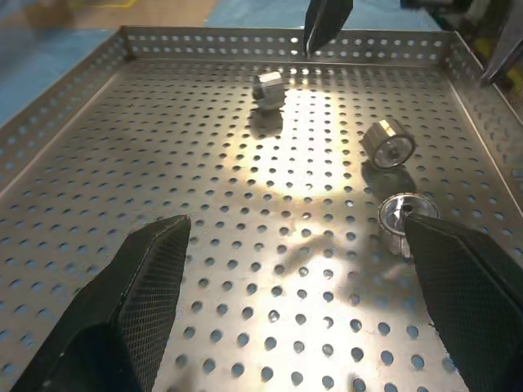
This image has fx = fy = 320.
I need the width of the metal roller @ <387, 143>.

3.3 cm

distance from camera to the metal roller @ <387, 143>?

The metal roller @ <387, 143> sits about 23.9 cm away.

